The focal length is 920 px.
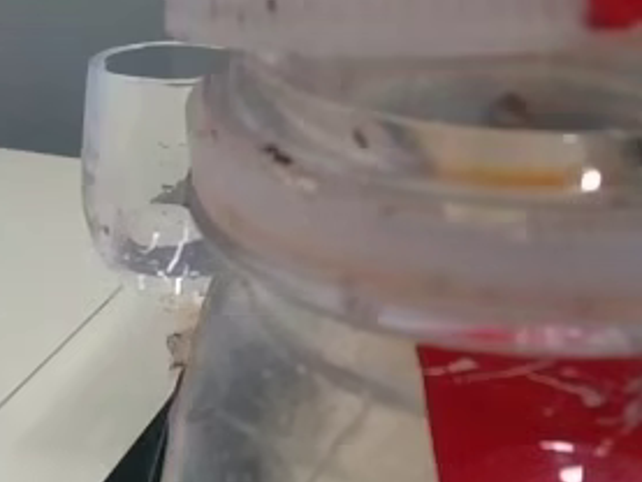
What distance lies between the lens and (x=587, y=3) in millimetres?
68

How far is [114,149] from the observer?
310 millimetres

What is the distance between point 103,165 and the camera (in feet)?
1.026

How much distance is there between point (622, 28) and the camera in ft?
0.227

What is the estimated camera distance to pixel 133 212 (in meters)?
0.315
